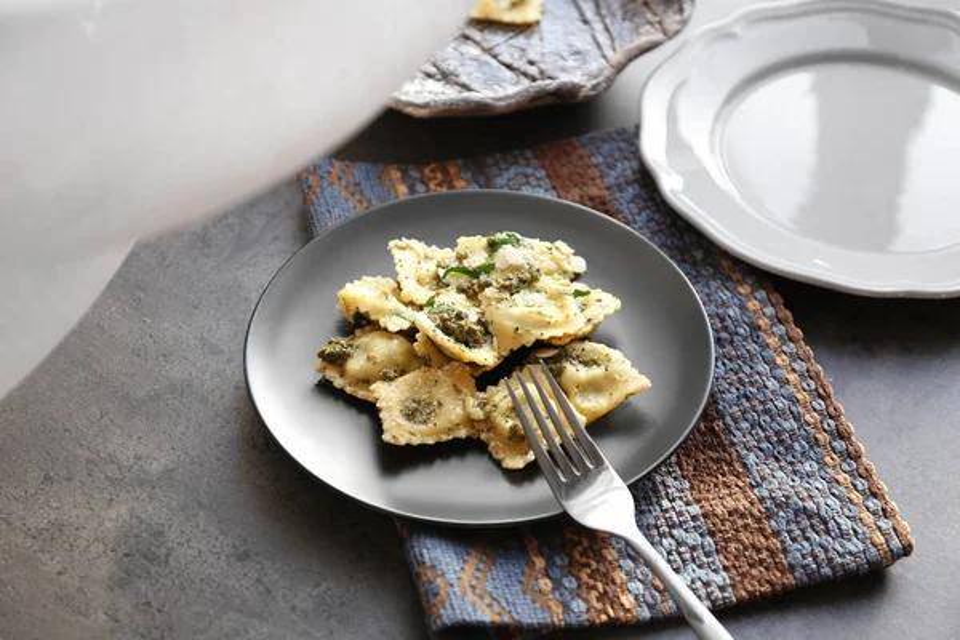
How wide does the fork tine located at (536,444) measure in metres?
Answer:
around 0.005 m
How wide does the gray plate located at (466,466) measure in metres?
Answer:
around 0.221 m
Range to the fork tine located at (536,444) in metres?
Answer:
around 0.713 m
